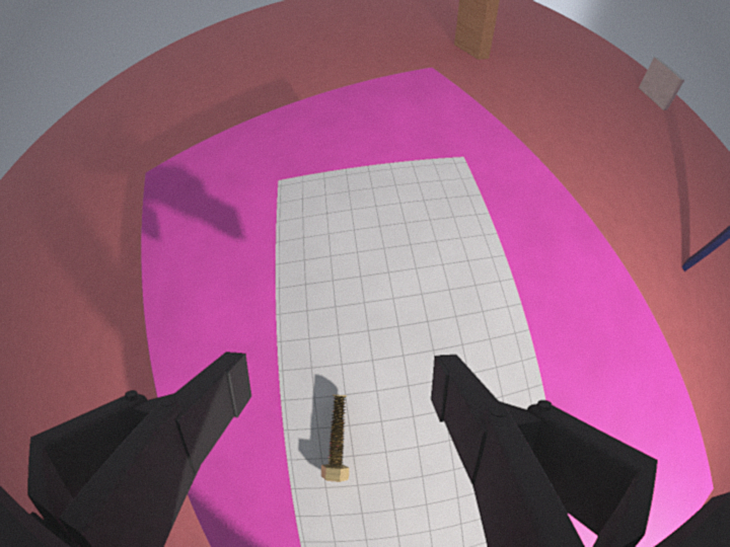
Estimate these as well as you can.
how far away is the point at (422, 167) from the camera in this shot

0.328 m

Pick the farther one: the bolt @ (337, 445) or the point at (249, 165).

the point at (249, 165)

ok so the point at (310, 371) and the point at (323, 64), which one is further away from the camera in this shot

the point at (323, 64)

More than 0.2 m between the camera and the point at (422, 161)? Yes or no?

yes

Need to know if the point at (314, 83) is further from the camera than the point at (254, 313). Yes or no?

yes

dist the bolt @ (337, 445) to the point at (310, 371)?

0.066 m

